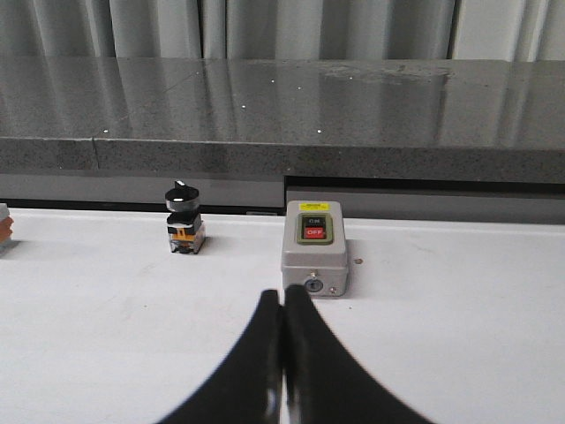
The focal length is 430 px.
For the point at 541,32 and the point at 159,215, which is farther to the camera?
the point at 541,32

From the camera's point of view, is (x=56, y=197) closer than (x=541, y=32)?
Yes

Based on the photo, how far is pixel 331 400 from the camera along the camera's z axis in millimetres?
65

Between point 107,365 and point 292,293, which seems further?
point 107,365

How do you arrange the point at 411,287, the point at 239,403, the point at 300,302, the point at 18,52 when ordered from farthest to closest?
1. the point at 18,52
2. the point at 411,287
3. the point at 300,302
4. the point at 239,403

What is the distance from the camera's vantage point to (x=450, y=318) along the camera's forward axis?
37.3cm

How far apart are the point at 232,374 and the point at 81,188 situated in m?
0.532

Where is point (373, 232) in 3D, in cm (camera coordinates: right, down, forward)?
(10.9, 3.6, 50.3)

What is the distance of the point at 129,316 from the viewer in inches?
14.86

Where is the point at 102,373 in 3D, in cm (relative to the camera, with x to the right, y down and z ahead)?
(-13.0, 12.6, 32.3)

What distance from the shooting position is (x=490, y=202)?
513 millimetres

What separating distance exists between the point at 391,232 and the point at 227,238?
0.620 ft

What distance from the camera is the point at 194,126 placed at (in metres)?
0.555

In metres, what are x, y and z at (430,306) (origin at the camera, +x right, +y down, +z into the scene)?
(0.133, 0.092, 0.388)

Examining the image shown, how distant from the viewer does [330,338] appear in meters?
0.086

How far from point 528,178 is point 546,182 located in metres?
0.020

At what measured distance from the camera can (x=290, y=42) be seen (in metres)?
1.072

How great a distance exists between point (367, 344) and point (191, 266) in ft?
0.638

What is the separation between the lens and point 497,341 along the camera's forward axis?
1.143ft

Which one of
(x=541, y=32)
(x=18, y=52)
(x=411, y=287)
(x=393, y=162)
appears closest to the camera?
(x=411, y=287)

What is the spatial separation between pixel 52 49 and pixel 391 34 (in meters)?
0.835

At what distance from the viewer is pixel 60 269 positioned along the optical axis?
0.441 meters

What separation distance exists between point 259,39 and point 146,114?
556 millimetres
